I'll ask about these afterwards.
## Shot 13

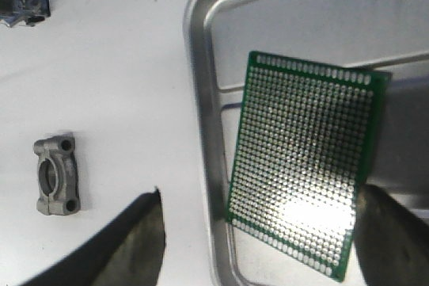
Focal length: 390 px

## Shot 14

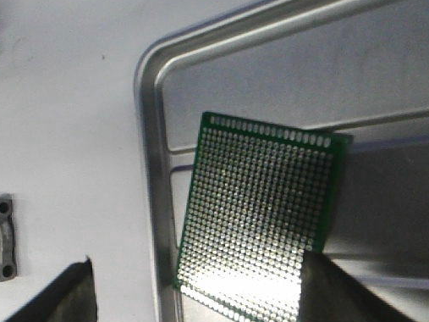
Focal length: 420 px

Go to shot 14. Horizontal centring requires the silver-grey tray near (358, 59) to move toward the left.
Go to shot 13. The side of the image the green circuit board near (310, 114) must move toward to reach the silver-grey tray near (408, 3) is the right.
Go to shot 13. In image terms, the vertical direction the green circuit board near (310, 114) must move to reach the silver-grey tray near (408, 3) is up.
